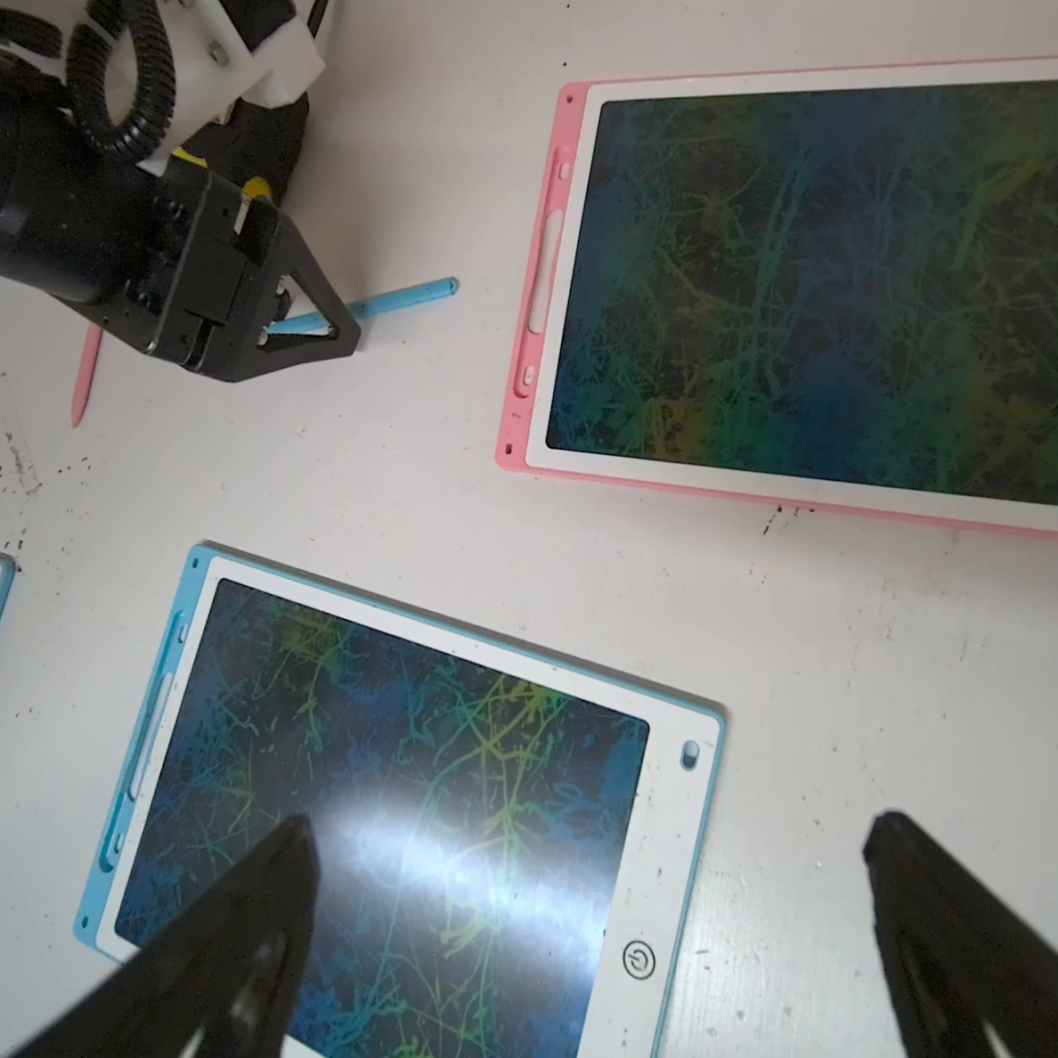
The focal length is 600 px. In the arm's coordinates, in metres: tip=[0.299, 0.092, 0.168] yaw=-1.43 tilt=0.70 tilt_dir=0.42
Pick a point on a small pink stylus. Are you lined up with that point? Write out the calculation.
Small pink stylus: pixel (86, 365)
Where the gripper would land, going straight down: (666, 732)
Offset right in the picture ≈ -0.336 m
Offset up in the picture ≈ 0.182 m
Picture right, in the arm's axes = (cos(yaw), sin(yaw)) = (cos(-1.43), sin(-1.43)) = (0.140, -0.990)
Picture up, in the arm's axes = (-sin(yaw), cos(yaw)) = (0.990, 0.140)
Move = offset right · picture right + offset up · picture up = -0.336 · (0.140, -0.990) + 0.182 · (0.990, 0.140) = (0.133, 0.358) m
Target = tip + move = (0.299, 0.092) + (0.133, 0.358) = (0.432, 0.450) m
Distance to move = √(0.133² + 0.358²) = 0.382 m
Lined up (within 0.02 m)? 0.382 ≥ 0.02, so no
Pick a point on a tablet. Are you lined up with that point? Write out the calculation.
Tablet: pixel (496, 781)
Where the gripper would land, going straight down: (666, 732)
Offset right in the picture ≈ -0.074 m
Offset up in the picture ≈ -0.021 m
Picture right, in the arm's axes = (cos(yaw), sin(yaw)) = (cos(-1.43), sin(-1.43)) = (0.140, -0.990)
Picture up, in the arm's axes = (-sin(yaw), cos(yaw)) = (0.990, 0.140)
Move = offset right · picture right + offset up · picture up = -0.074 · (0.140, -0.990) + (-0.021) · (0.990, 0.140) = (-0.031, 0.070) m
Target = tip + move = (0.299, 0.092) + (-0.031, 0.070) = (0.268, 0.162) m
Distance to move = √((-0.031)² + 0.070²) = 0.077 m
Lined up (within 0.02 m)? 0.077 ≥ 0.02, so no
